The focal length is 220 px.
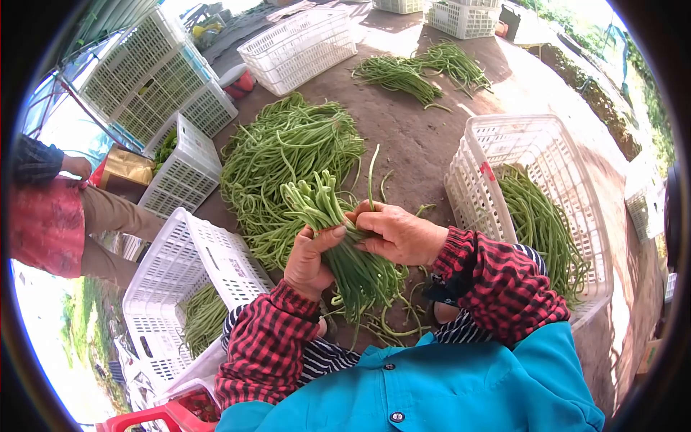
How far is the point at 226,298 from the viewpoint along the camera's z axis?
16.98 inches

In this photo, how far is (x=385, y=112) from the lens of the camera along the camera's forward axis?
0.90 metres

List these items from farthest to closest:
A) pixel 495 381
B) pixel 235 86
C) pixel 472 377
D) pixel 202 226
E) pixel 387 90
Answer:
pixel 235 86
pixel 387 90
pixel 202 226
pixel 472 377
pixel 495 381

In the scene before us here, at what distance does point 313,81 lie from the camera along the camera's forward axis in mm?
1111

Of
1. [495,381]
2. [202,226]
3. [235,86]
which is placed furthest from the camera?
[235,86]

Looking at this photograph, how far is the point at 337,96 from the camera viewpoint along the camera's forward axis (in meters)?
0.96

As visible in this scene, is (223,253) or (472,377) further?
(223,253)

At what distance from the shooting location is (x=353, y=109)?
93.0cm

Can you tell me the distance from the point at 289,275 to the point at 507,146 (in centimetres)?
73.9

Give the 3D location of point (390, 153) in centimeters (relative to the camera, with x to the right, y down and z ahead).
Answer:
(17.5, -25.1, 82.5)

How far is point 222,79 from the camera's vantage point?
1.13 m

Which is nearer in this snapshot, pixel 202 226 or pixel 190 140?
pixel 202 226

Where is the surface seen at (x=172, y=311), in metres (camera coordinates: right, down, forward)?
(-0.861, 0.465, 0.777)

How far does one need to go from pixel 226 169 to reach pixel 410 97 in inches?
34.42

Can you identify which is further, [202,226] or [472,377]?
[202,226]

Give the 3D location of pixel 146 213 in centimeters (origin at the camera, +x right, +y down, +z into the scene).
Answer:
(-92.4, -1.9, 71.3)

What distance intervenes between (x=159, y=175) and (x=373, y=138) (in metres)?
0.95

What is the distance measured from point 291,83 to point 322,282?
1.15 m

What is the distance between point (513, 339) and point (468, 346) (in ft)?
0.22

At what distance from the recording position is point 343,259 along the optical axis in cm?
30.3

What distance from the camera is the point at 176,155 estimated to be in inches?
27.18

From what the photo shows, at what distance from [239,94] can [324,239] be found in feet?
4.81

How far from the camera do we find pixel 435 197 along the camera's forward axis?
0.74 metres
